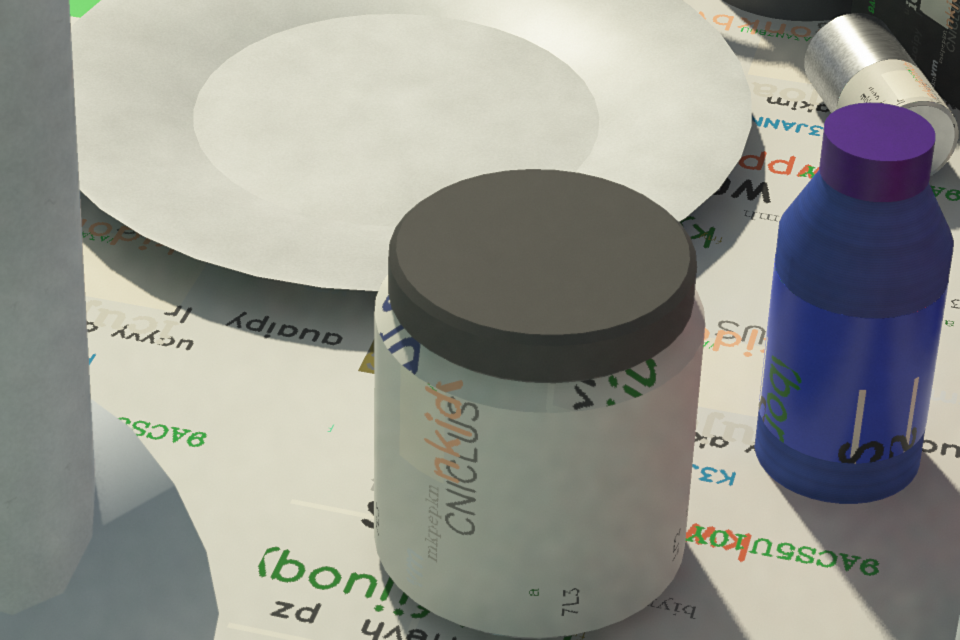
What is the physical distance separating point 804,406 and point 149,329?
0.682 feet

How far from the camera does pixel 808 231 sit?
72.4 centimetres

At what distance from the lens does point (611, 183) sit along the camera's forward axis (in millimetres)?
709

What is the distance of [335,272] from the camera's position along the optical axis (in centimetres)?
82.5

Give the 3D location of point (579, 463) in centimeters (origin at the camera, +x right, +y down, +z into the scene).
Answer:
(2.5, 3.6, 67.1)

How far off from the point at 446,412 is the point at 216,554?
0.10 metres

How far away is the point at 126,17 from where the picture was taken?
952mm

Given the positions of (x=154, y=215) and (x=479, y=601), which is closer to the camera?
(x=479, y=601)

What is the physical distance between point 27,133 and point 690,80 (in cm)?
50.7

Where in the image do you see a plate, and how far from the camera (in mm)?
[384, 116], 919 mm

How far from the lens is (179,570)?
0.53m

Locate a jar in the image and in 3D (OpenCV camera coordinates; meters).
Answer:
(535,402), at (0.014, 0.020, 0.660)

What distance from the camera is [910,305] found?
2.374 ft

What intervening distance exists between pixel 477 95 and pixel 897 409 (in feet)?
0.80

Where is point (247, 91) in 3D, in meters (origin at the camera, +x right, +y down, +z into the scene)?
(-0.081, -0.080, 0.930)

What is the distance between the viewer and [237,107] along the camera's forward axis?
3.022ft

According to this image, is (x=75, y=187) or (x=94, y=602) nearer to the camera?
(x=75, y=187)

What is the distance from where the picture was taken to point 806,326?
0.73 m

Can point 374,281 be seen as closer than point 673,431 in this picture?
No
